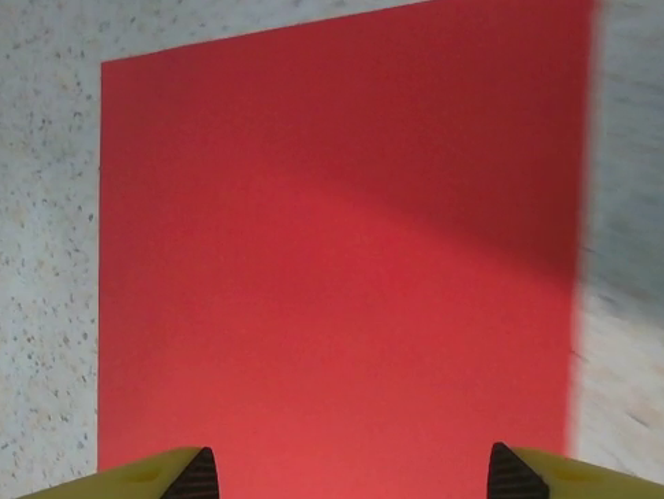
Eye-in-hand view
Which of the surface at column 657, row 25 and the surface at column 389, row 228 is at the front, depth-wise?
=> the surface at column 657, row 25
For the surface at column 471, row 339 and the surface at column 222, row 26, which is farther from the camera?
=> the surface at column 222, row 26
Give me the range from the camera to the surface at column 594, row 173.
=> approx. 140 millimetres
what is distance of the surface at column 340, row 125 to the camera
=> approx. 178 millimetres
